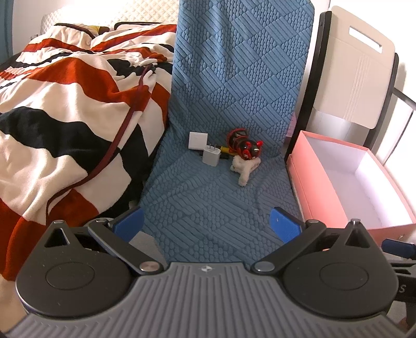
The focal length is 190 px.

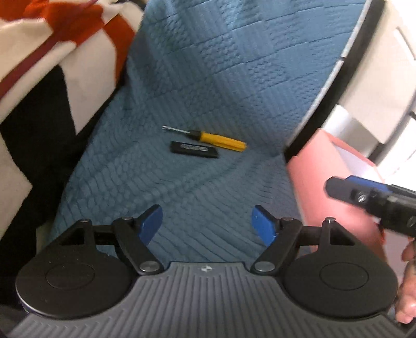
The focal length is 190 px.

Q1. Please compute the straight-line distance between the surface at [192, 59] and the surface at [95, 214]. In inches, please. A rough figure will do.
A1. 11

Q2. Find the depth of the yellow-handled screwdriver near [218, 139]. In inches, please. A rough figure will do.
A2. 14

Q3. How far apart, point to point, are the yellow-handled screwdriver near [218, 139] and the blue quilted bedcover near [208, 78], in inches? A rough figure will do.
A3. 4

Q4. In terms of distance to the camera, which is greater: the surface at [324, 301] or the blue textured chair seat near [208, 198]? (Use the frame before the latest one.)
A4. blue textured chair seat near [208, 198]

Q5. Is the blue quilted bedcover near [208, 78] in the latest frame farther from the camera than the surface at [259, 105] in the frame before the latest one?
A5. No

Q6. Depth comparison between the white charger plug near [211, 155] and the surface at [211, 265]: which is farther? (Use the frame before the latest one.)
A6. white charger plug near [211, 155]

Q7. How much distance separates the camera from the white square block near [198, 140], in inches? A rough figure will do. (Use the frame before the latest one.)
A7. 22

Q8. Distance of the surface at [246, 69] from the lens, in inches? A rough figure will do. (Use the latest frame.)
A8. 12

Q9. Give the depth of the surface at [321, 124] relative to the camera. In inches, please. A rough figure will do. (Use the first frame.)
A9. 46

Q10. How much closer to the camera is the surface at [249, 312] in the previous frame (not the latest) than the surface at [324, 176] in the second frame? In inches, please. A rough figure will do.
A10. 11

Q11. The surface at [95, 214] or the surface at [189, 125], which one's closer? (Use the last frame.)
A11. surface at [95, 214]

